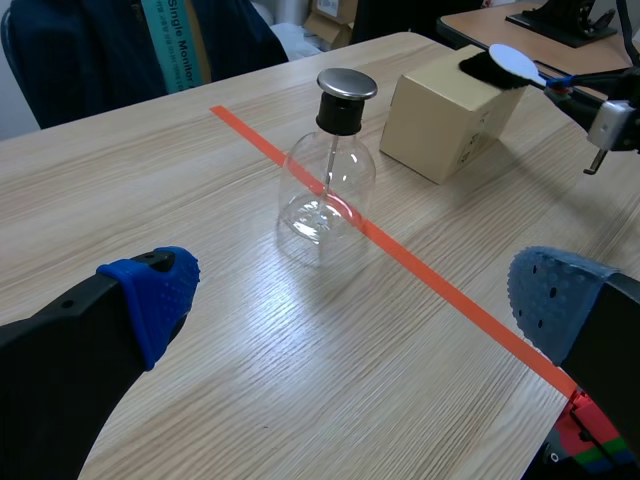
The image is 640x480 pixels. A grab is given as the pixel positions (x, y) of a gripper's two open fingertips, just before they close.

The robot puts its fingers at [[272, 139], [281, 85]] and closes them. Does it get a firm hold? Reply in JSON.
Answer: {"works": false, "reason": "misses"}

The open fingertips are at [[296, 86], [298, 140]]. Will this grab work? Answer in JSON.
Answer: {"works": false, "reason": "slips"}

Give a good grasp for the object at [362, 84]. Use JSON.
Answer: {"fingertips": [[297, 119], [387, 117]]}

